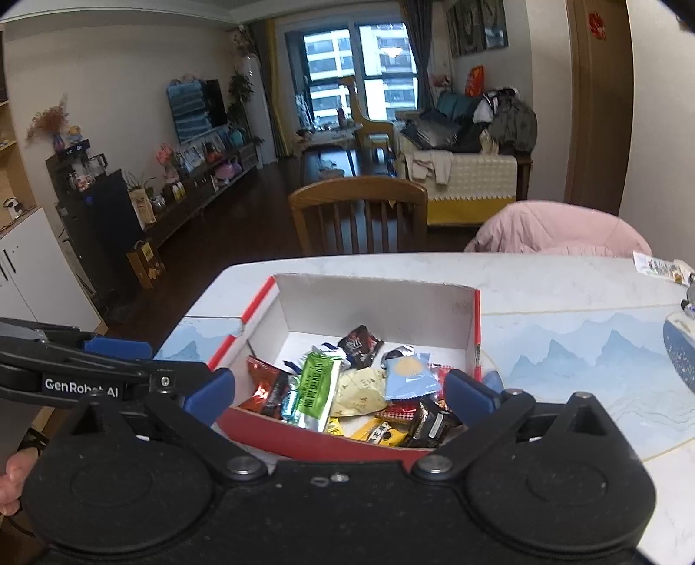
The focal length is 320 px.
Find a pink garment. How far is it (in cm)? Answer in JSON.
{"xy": [532, 226], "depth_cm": 72.9}
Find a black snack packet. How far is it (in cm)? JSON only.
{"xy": [360, 346], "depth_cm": 42.5}
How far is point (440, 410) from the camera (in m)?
0.32
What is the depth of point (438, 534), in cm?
3.9
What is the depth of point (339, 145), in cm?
322.2
